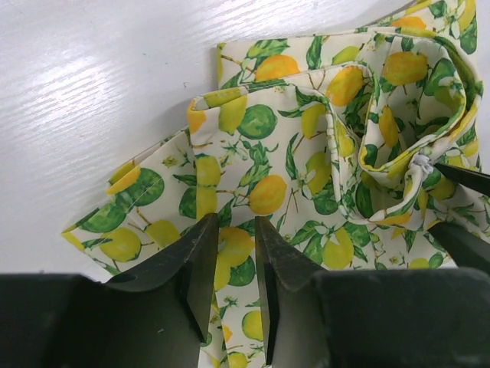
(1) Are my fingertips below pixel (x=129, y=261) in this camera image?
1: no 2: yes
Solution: 1
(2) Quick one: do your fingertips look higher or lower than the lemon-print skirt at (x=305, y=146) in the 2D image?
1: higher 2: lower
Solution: 2
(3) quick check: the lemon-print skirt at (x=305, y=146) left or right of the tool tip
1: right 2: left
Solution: 1
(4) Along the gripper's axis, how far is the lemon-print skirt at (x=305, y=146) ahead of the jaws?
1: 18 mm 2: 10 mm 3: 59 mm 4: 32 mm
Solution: 4
